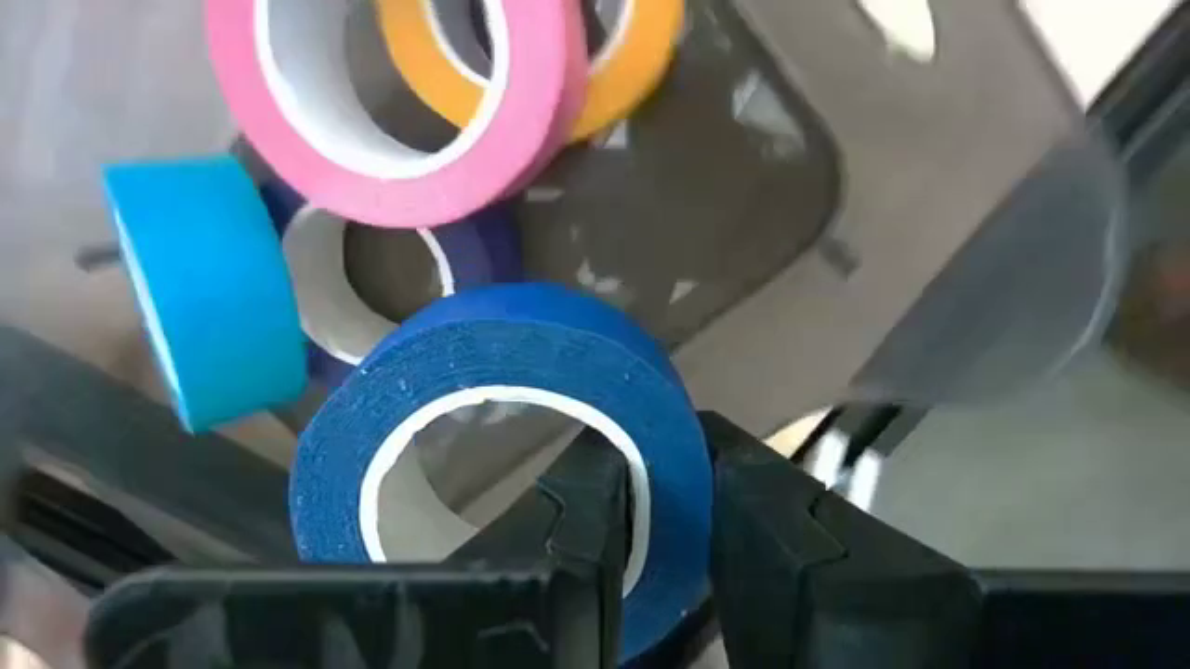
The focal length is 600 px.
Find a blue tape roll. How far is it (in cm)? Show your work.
Location: (199, 249)
Edges: (172, 163), (253, 412)
Size in pixels = √((253 − 172)² + (412 − 163)²) = 262 px
Physical size ≈ 5.8 cm
Depth = focal length × physical size ÷ size in pixels = 600 × 5.8 ÷ 262 = 13.3 cm
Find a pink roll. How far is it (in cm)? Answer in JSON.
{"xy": [395, 186], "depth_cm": 10.9}
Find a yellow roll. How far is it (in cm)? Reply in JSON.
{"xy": [629, 64], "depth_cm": 11.8}
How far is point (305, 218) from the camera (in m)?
0.14
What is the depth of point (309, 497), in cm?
8.4
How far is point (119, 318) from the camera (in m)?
0.19
